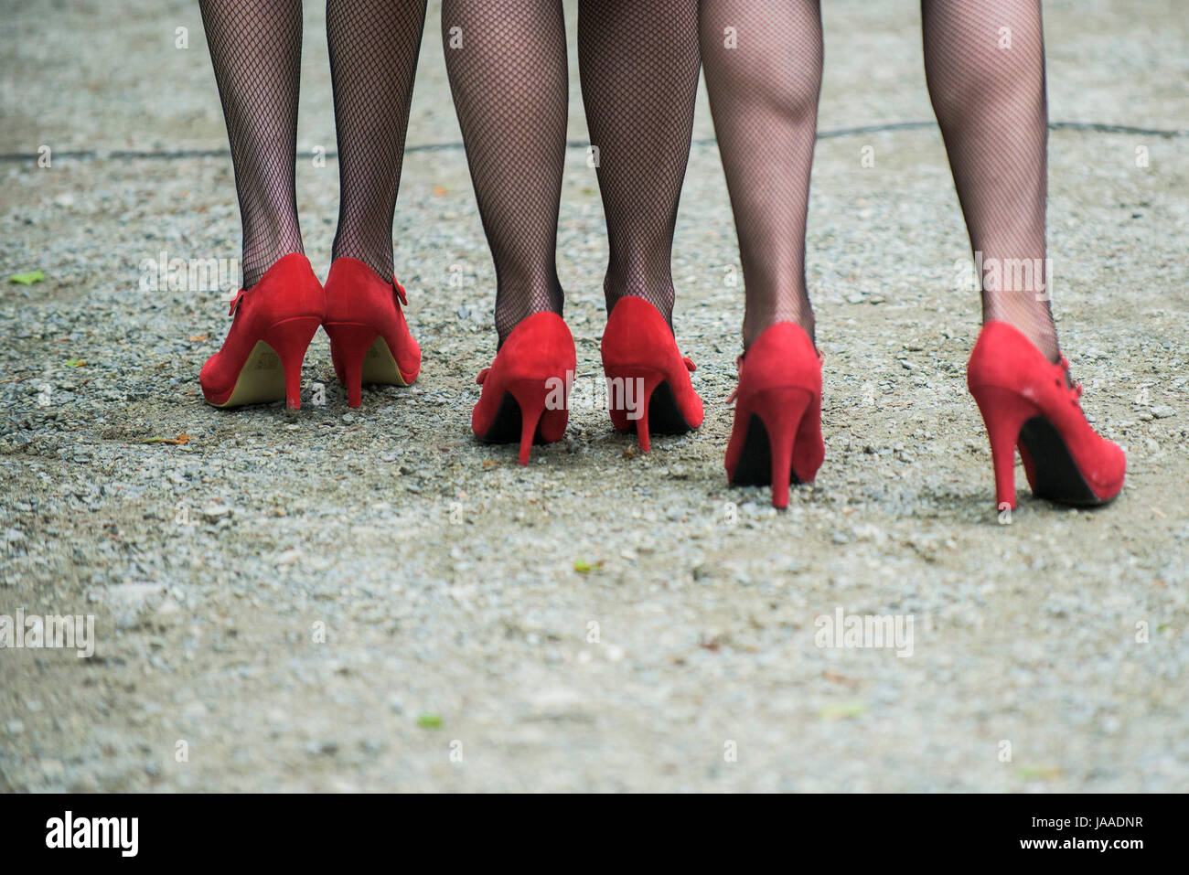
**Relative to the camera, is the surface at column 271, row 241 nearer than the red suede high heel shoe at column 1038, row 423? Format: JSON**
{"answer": false}

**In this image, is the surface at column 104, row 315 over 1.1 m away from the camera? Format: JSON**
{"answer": true}

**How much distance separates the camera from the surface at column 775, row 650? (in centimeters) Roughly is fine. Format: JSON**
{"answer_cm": 142}

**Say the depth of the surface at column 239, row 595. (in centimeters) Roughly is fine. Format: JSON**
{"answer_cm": 152}

